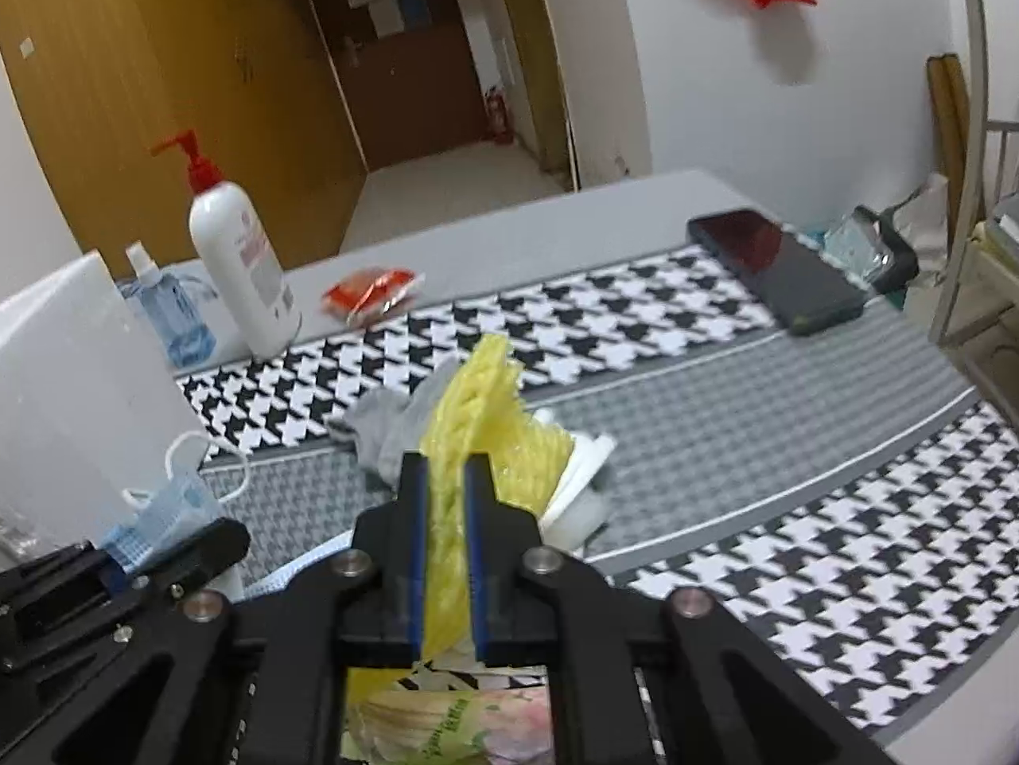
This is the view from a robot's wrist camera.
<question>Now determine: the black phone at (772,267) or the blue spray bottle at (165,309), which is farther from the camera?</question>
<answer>the blue spray bottle</answer>
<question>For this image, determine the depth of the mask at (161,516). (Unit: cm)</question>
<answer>about 14.8 cm</answer>
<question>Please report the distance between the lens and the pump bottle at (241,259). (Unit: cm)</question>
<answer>about 35.0 cm</answer>
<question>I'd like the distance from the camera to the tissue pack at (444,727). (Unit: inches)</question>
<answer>about 4.6 in</answer>
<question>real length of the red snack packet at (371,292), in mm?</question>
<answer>about 82 mm</answer>
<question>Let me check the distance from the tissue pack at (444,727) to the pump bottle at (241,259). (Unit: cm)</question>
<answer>about 33.5 cm</answer>
